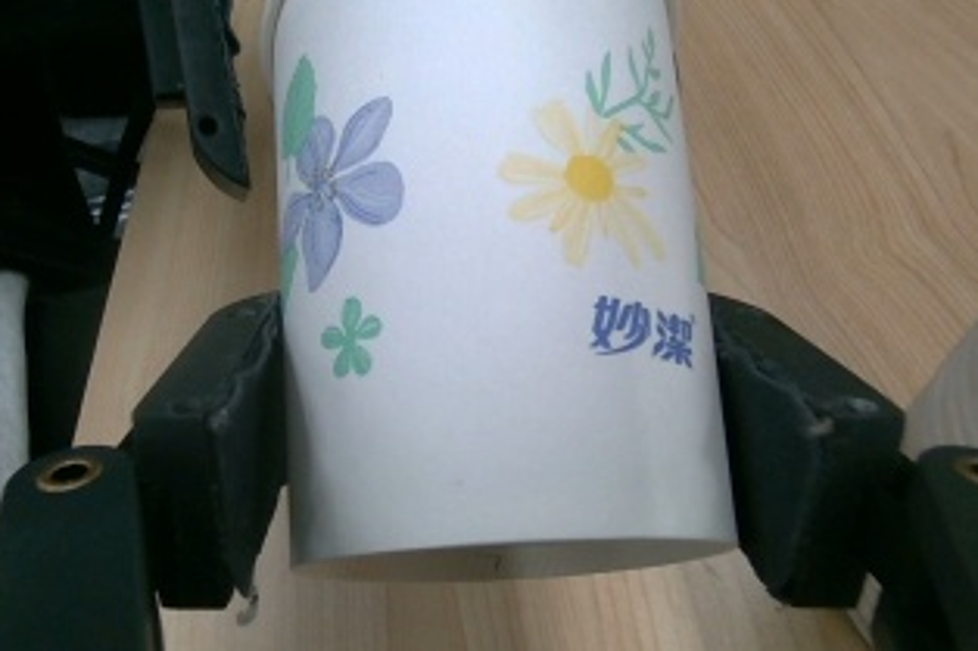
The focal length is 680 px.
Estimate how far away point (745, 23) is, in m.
0.326
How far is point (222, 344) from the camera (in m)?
0.079
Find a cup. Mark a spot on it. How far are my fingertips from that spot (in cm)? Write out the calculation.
Where the fingertips would meet: pixel (482, 344), depth ≈ 11.2 cm
Cup: pixel (506, 422), depth ≈ 6.6 cm
Ahead = object depth - fingertip depth = 6.6 - 11.2 = -4.6 cm
Right of the fingertips ≈ -0.1 cm
Down from the fingertips ≈ 0.5 cm
Total distance = √(ahead² + right² + down²) = √((-4.6)² + (-0.1)² + 0.5²) = 4.6 cm
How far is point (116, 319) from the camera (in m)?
0.287
